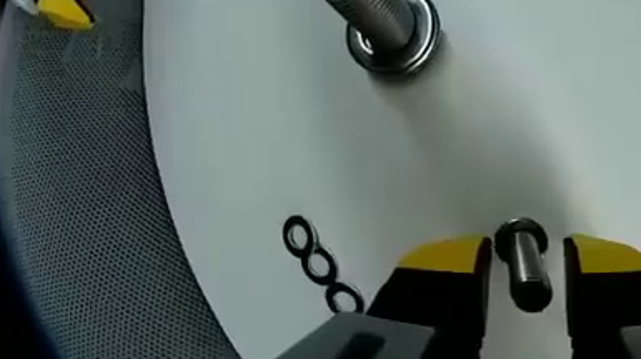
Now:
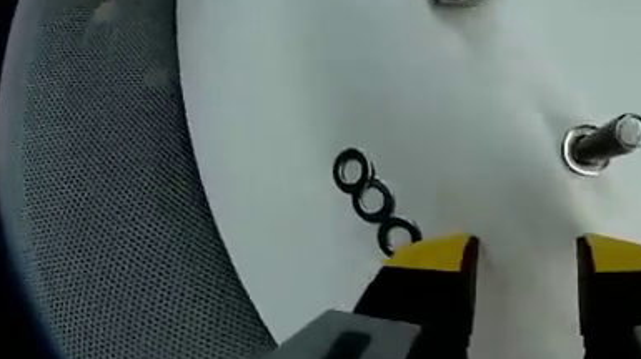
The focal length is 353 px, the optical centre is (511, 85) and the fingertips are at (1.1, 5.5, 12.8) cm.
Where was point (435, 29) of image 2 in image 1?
[375, 101]
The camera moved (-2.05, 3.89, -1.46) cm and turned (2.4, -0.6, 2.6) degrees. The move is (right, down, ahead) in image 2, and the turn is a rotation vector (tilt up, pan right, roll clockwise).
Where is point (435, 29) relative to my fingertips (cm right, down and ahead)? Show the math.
Same point in image 1: (375, 101)
Lens distortion: small
Corrected for the turn = (375, 101) rotated by (-2.4, 0.6, -2.6) degrees = (380, 122)
Disparity in y = 122 − 29 = 93 px
Pixels from centre = 122 − 85 = 37 px
Depth = (focal length × move down − pixels from centre × move ahead) ÷ disparity = (353 × 3.89 − 37 × (-1.46)) ÷ 93 = (1373.17 − (-54.02)) ÷ 93 = 1427.19 ÷ 93 = 15.3 cm
Right of the camera = (x − centre x) × depth ÷ focal length = (435 − 511) × 15.3 ÷ 353 = -3.3 cm
Down from the camera = (y − centre y) × depth ÷ focal length = (29 − 85) × 15.3 ÷ 353 = -2.4 cm
Offset = (right, down, depth) − fingertips = (-3.3, -2.4, 15.3) − (1.1, 5.5, 12.8) = (-4.4, -7.9, 2.5) cm
Between the fingers? no
